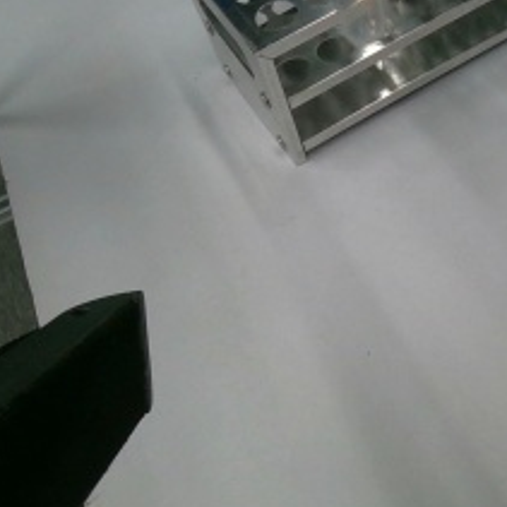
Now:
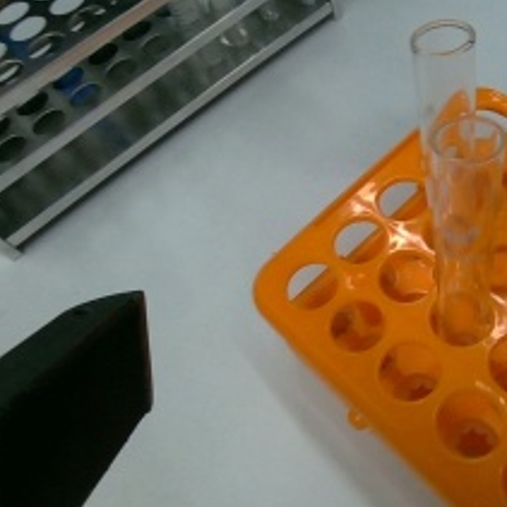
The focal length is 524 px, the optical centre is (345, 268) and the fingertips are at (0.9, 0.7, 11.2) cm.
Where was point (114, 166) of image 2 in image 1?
[433, 75]
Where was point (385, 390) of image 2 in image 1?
out of view
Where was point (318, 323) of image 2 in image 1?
out of view
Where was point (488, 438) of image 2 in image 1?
out of view
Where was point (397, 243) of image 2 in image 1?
out of view
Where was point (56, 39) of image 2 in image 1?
out of view
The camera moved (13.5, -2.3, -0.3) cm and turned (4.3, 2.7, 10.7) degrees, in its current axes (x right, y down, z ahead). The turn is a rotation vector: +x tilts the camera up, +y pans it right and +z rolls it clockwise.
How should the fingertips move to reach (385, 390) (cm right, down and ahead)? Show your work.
In image 1: out of view, so can't triangulate
Depth ≈ 15.0 cm
Right of the camera = (x - centre x) × depth / focal length = (385 - 345) × 15.0 / 524 = 1.1 cm
Down from the camera = (y - centre y) × depth / focal length = (390 - 268) × 15.0 / 524 = 3.5 cm
Offset = (right, down, depth) - fingertips = (1.1, 3.5, 15.0) - (0.9, 0.7, 11.2) = (0.2, 2.8, 3.8) cm
Is that point where the fingertips would close? no
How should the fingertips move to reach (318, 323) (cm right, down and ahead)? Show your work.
In image 1: out of view, so can't triangulate
Depth ≈ 16.6 cm
Right of the camera = (x - centre x) × depth / focal length = (318 - 345) × 16.6 / 524 = -0.9 cm
Down from the camera = (y - centre y) × depth / focal length = (323 - 268) × 16.6 / 524 = 1.7 cm
Offset = (right, down, depth) - fingertips = (-0.9, 1.7, 16.6) - (0.9, 0.7, 11.2) = (-1.8, 1.0, 5.4) cm
Is that point where the fingertips would close? no
